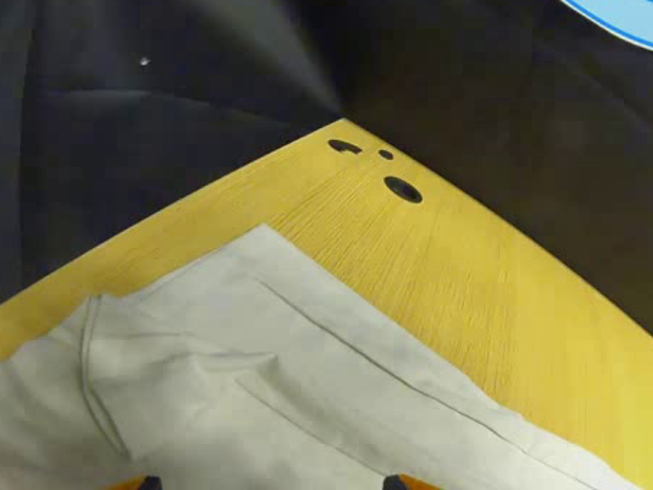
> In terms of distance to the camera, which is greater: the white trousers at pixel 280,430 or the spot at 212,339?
The spot at 212,339
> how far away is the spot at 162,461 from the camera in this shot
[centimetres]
17.4 centimeters
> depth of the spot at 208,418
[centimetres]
20.4 centimeters
